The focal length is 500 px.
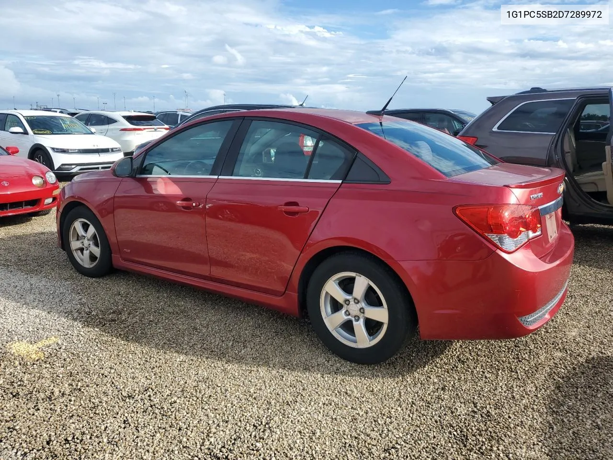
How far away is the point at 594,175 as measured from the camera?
18.9ft

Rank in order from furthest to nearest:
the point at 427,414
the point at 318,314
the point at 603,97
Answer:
the point at 603,97 → the point at 318,314 → the point at 427,414

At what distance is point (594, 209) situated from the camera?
532 centimetres

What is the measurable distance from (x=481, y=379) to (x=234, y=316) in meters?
1.80

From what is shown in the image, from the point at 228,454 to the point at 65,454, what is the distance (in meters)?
0.73

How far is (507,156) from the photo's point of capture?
573 cm

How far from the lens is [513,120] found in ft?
19.1

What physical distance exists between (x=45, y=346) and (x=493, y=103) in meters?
5.37

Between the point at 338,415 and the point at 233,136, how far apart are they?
6.62 ft

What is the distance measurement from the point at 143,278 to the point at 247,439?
8.47 ft

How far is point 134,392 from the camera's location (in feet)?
9.05

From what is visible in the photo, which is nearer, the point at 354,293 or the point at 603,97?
the point at 354,293

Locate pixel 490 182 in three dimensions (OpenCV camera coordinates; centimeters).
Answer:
(99, -25, 270)

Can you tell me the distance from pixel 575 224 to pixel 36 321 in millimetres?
5845

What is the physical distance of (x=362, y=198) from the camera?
2.86m

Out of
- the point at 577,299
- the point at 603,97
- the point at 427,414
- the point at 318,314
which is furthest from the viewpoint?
the point at 603,97

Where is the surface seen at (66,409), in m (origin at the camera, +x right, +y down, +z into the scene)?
(-1.24, 0.93, 2.59)

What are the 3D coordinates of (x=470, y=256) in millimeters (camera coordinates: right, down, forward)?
(834, 135, 2551)

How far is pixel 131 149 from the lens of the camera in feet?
46.3

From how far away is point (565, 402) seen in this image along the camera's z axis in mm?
2648

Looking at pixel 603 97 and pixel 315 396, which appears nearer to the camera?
pixel 315 396

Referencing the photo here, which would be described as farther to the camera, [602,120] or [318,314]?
[602,120]

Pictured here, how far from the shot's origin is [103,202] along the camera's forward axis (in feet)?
13.9
